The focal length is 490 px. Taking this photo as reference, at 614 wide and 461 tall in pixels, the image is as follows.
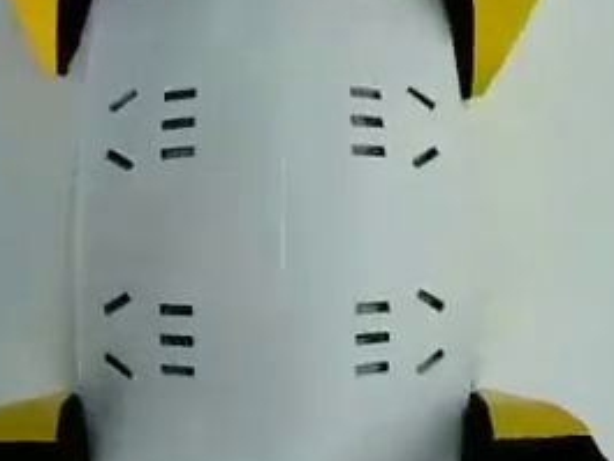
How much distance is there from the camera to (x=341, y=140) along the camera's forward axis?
104mm

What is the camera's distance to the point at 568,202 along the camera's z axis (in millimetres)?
134

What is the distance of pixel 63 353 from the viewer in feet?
0.399

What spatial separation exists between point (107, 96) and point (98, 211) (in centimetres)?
2.7

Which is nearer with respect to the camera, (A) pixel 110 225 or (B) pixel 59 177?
(A) pixel 110 225

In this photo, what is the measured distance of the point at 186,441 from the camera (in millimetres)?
94

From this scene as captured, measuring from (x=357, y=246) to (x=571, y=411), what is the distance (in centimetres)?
9.5

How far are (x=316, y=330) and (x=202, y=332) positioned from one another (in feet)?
0.075

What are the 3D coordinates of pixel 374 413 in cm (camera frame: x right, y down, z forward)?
(1.5, 4.0, 10.0)

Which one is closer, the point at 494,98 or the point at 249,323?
the point at 249,323

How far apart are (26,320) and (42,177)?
0.042 m

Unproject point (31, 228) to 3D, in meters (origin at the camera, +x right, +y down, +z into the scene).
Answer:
(-0.077, 0.000, 0.123)

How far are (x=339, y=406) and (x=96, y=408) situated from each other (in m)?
0.053

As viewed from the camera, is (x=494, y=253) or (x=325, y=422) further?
(x=494, y=253)

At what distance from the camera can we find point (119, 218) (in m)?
0.100

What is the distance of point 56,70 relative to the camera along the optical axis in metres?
0.117

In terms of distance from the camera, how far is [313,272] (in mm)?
100

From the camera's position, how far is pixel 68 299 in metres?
0.122

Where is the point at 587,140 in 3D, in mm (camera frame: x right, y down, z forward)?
(90, -27, 136)

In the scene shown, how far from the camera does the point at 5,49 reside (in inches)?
4.91

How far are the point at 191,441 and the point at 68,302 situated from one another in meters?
0.056
